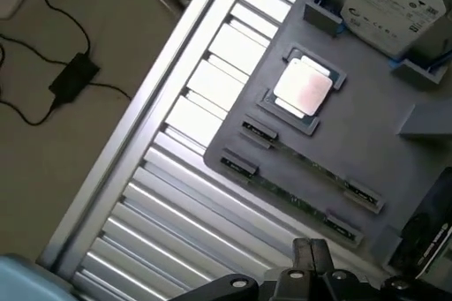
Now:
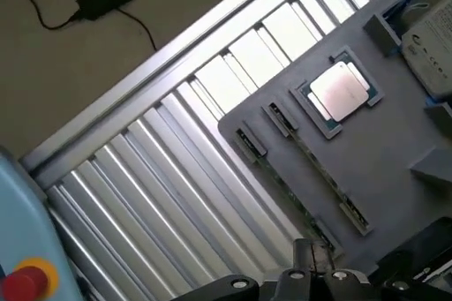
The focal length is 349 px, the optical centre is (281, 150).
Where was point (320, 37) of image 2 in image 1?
[267, 43]
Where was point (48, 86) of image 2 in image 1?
[53, 177]
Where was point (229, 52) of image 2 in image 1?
[189, 89]
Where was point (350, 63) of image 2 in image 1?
[304, 57]
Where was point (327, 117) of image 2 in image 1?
[300, 115]
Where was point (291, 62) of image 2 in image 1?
[249, 76]
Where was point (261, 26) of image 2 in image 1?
[210, 53]
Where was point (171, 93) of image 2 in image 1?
[151, 147]
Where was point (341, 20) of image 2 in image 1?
[281, 20]
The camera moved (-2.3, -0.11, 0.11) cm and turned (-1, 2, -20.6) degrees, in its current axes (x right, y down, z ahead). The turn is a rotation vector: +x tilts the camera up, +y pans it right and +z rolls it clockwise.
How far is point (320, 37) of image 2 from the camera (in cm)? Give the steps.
Match in image 1: (267, 43)
Lens distortion: small
Without the rotation = (267, 43) rotated by (1, -2, 20.6) degrees = (295, 36)
Shift in x = 295 - 320 = -25 px
Pixels from centre = 295 - 281 = 14 px
Depth = (focal length * move right - pixels from centre * move ahead) / shift = (349 * (-2.3) - 14 * 0.11) / (-25) = (-802.7 - 1.54) / (-25) = -804.24 / (-25) = 32.2 cm
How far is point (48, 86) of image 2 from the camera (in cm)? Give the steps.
Match in image 1: (53, 177)
Lens distortion: small
Without the rotation = (53, 177) rotated by (1, -2, 20.6) degrees = (42, 85)
Shift in x = 42 - 48 = -6 px, too small to triangulate
Estimated depth: about 116.1 cm
